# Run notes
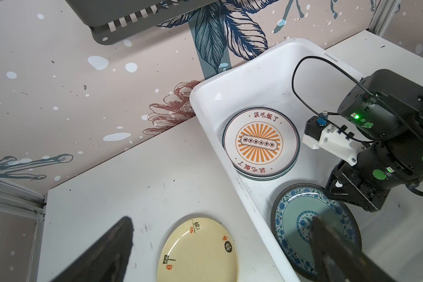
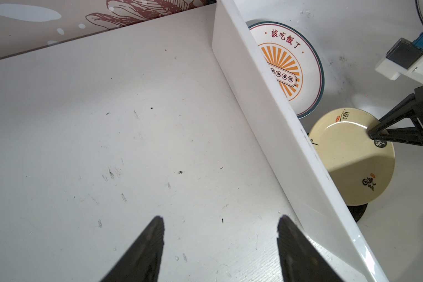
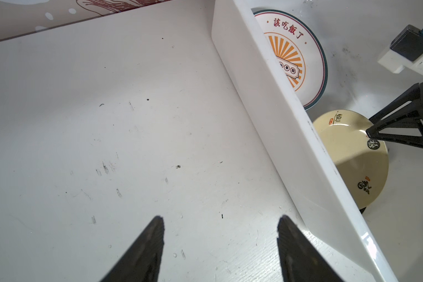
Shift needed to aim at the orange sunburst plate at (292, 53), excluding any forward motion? Right by 13.7 cm, up by 3.2 cm
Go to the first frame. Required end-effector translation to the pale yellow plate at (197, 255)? Left by 4.1 cm, down by 29.7 cm, forward by 15.2 cm
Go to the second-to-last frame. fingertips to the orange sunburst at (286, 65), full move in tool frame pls Right by 13.1 cm, up by 1.2 cm, forward by 29.5 cm
